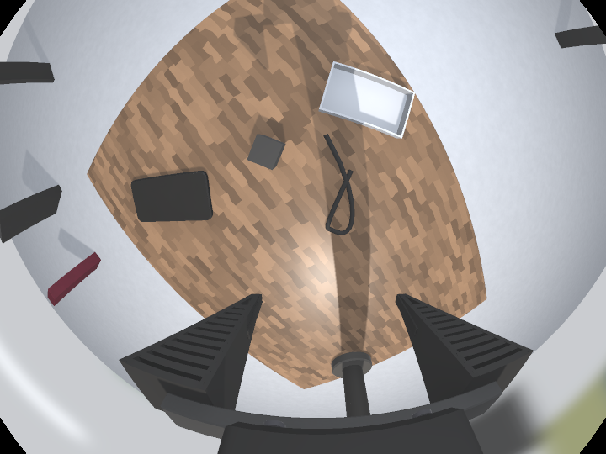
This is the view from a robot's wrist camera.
1. Estimate the real-world distance between the tray located at 367,100 and the cube located at 266,151.
Options: 5.5 inches | 12.7 inches | 8.3 inches | 19.4 inches
5.5 inches
2. Tell me the distance between the spot at pixel 341,66 and the phone located at 172,197.
Options: 22.3 inches | 5.6 inches | 11.2 inches
11.2 inches
3. Tell me how far into the scene the cube located at 266,151 sits, measured from the camera.
Options: 9.3 inches | 2.6 inches | 5.0 inches
9.3 inches
4. What's the distance from my viewpoint to the spot at pixel 484,78?
Options: 56.8 inches | 29.2 inches
29.2 inches
